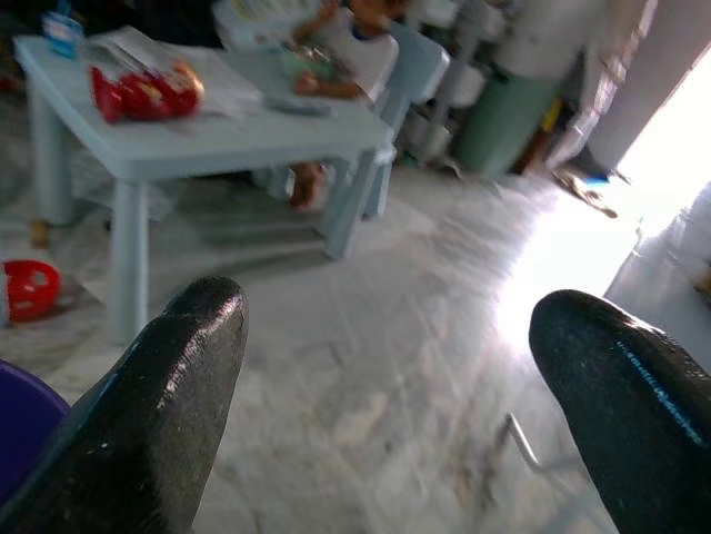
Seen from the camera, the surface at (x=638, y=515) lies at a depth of 7 cm.
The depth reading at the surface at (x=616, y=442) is 7 cm.
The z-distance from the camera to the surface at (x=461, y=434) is 107 cm.
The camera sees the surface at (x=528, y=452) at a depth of 105 cm.
